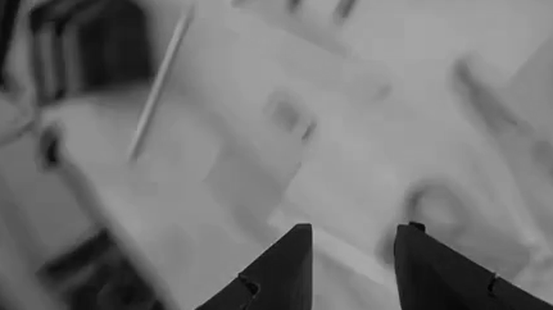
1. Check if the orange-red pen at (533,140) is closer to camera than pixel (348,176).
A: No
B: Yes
B
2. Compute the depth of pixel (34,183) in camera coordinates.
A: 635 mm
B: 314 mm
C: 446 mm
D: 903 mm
A
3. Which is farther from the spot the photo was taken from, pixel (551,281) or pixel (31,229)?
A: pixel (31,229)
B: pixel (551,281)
A
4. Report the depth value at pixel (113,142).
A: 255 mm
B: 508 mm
B
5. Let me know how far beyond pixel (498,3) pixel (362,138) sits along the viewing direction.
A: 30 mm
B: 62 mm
B
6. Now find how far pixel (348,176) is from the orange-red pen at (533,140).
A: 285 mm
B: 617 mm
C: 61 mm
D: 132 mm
D
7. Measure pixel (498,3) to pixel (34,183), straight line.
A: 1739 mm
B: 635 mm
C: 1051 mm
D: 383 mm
B
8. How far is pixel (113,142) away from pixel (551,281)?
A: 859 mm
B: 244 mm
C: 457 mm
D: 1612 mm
C
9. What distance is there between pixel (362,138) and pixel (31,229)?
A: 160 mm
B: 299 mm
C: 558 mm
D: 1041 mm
C
